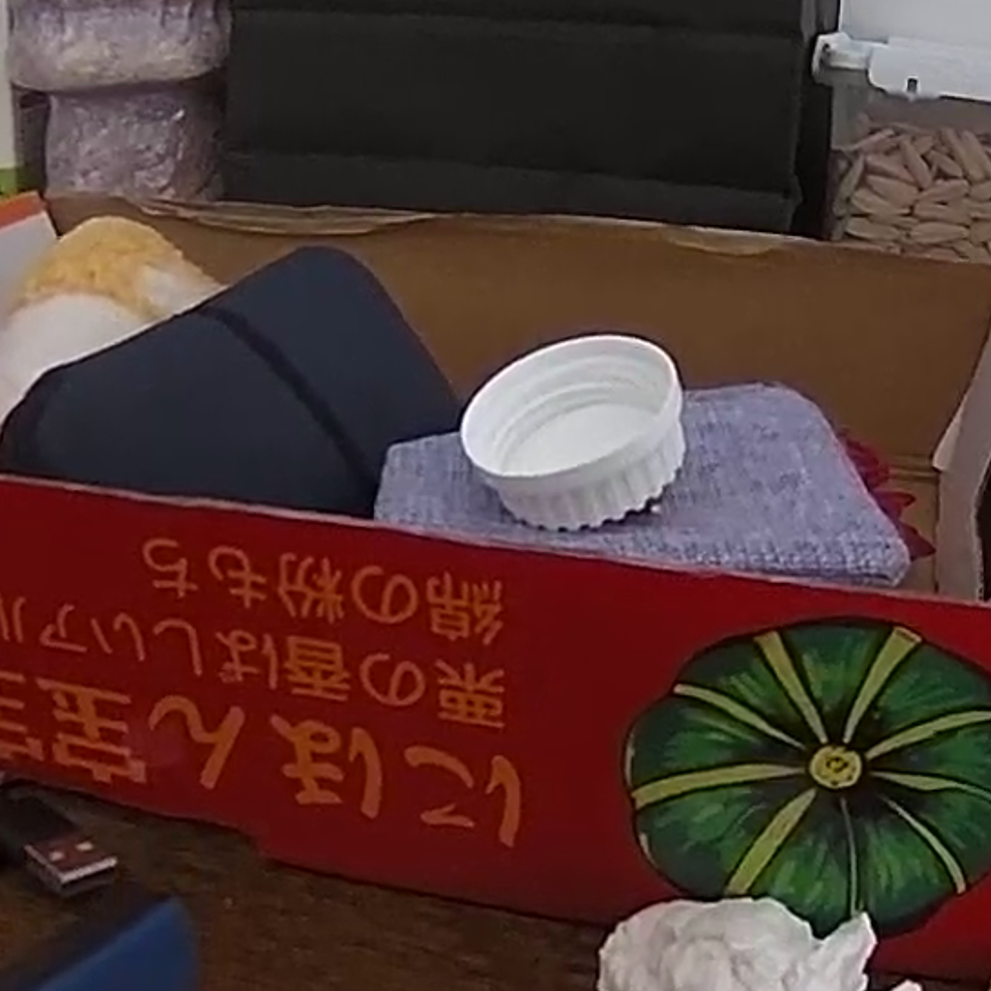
Could you tell me the width of the white lid at pixel (579, 427)?

~40 mm

